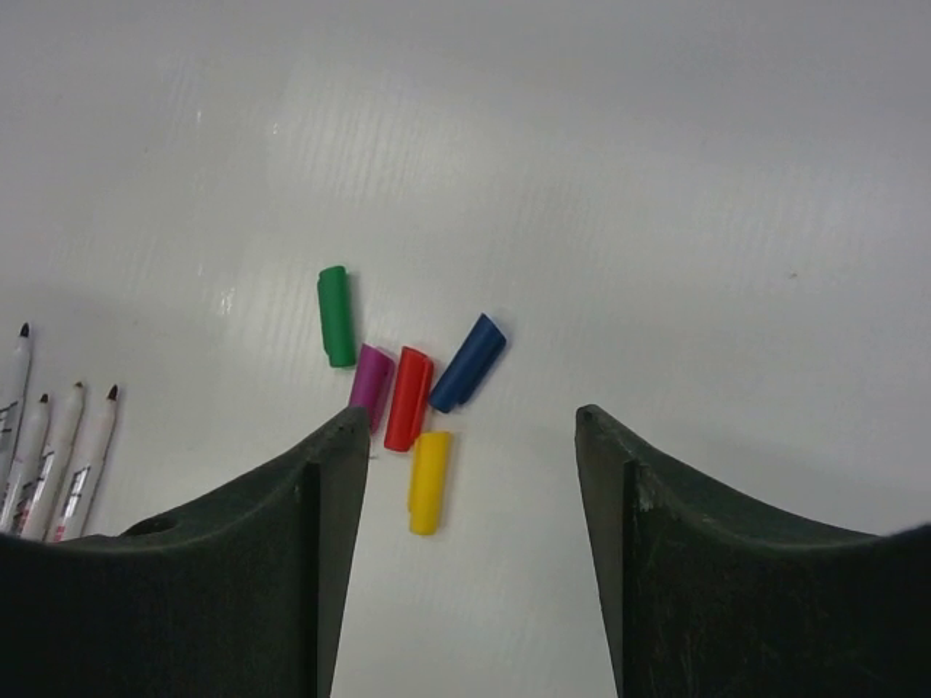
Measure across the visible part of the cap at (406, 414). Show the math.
Real size ~ 4.1 cm
Edges: (399, 451), (419, 351)
Apparent size = sqrt((419 - 399)**2 + (451 - 351)**2) = 102 px
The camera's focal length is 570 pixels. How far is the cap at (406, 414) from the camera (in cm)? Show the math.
Distance from the camera = focal length * real size / apparent size = 570 * 4.1 / 102 = 22.9 cm
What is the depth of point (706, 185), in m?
0.217
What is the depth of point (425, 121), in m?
0.243
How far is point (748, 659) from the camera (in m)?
0.061
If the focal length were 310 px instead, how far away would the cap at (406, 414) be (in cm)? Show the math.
Distance from the camera = focal length * real size / apparent size = 310 * 4.1 / 102 = 12.5 cm
